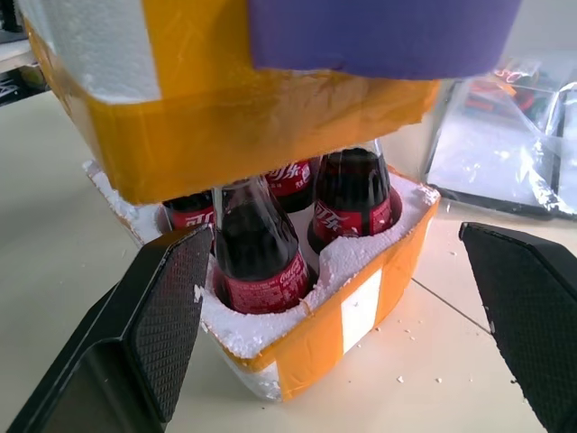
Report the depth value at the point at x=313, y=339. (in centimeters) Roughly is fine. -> 19 centimeters
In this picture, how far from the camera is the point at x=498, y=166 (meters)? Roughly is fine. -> 0.37 meters
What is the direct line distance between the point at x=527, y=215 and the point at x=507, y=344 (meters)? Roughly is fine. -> 0.30 meters
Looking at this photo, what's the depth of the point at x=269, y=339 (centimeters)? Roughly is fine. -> 17 centimeters
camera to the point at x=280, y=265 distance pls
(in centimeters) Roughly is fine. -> 18 centimeters
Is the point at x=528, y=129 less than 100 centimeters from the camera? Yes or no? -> yes
